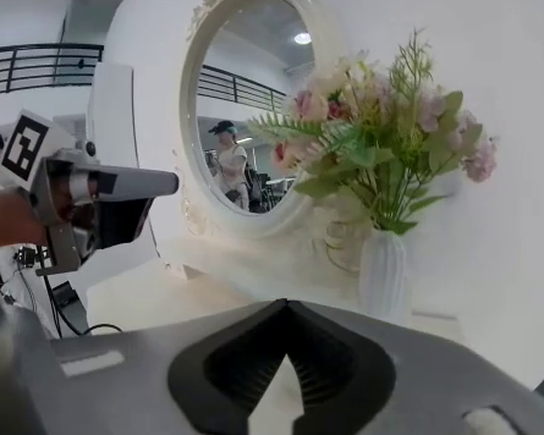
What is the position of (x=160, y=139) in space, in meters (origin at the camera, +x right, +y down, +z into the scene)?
(-0.460, -0.314, 0.673)

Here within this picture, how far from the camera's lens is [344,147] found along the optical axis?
0.488ft

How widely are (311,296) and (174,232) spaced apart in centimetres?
71.9

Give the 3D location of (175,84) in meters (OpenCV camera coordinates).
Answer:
(-0.323, -0.429, 0.495)

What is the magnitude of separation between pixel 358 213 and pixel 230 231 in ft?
1.144

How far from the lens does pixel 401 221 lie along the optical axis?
0.612 feet

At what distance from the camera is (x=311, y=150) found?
0.558 feet

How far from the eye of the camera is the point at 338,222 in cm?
29.1

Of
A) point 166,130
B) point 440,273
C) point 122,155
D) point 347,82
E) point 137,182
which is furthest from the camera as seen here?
point 122,155

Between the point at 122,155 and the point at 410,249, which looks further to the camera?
the point at 122,155

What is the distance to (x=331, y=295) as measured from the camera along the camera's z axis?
0.290 meters

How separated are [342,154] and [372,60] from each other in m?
0.202

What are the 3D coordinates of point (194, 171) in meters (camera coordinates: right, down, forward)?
(-0.240, -0.141, 0.549)

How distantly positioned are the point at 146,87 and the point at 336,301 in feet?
3.850

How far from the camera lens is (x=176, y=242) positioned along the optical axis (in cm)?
65.8

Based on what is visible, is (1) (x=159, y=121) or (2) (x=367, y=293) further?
(1) (x=159, y=121)

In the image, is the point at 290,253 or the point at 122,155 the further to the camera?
the point at 122,155

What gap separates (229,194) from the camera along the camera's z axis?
20.74 inches

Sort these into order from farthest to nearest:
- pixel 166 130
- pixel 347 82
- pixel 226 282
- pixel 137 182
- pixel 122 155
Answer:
pixel 122 155, pixel 166 130, pixel 226 282, pixel 137 182, pixel 347 82

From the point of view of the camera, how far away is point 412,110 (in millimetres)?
120

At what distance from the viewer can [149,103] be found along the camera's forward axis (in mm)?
713

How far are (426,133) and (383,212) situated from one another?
93 mm

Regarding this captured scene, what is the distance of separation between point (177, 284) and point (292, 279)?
1.311 feet
